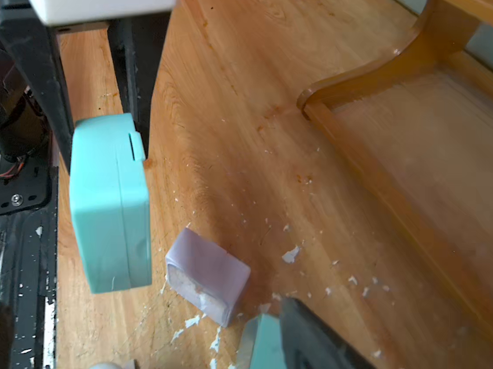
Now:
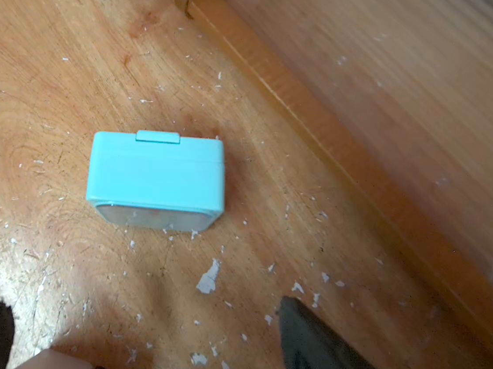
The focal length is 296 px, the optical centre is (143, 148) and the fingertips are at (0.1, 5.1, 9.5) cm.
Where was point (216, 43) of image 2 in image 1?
[319, 131]
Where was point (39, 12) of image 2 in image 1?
[213, 95]
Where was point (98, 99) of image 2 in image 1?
[238, 144]
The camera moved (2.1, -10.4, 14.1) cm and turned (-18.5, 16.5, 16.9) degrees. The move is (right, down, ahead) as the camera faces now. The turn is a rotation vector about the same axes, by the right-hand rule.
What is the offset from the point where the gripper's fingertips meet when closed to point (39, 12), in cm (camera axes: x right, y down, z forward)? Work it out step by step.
Match in image 1: (213, 95)
Lens distortion: small
Without the rotation = (213, 95) rotated by (18.5, -16.5, -16.9) degrees = (95, -19)
Parallax in x = 95 − 39 = 56 px
Pixels from centre = 95 − 143 = -48 px
Depth = (focal length × move right − pixels from centre × move ahead) / parallax = (296 × 2.1 − (-48) × 14.1) / 56 = (621.6 − (-676.8)) / 56 = 1298.4 / 56 = 23.2 cm
Right of the camera ≈ -8.1 cm
Down from the camera ≈ -10.0 cm
Offset = (right, down, depth) − fingertips = (-8.1, -10.0, 23.2) − (0.1, 5.1, 9.5) = (-8.2, -15.1, 13.7) cm
Between the fingers? no
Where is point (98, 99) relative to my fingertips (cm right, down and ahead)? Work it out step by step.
Match in image 1: (238, 144)
Lens distortion: small
Without the rotation = (238, 144) rotated by (18.5, -16.5, -16.9) degrees = (134, 32)
Parallax in y = 32 − 99 = -67 px
Pixels from centre = 32 − 148 = -116 px
Depth = (focal length × move down − pixels from centre × move ahead) / parallax = (296 × (-10.4) − (-116) × 14.1) / (-67) = (-3078.4 − (-1635.6)) / (-67) = -1442.8 / (-67) = 21.5 cm
Right of the camera ≈ -3.3 cm
Down from the camera ≈ -3.3 cm
Offset = (right, down, depth) − fingertips = (-3.3, -3.3, 21.5) − (0.1, 5.1, 9.5) = (-3.4, -8.4, 12.0) cm
Between the fingers? no
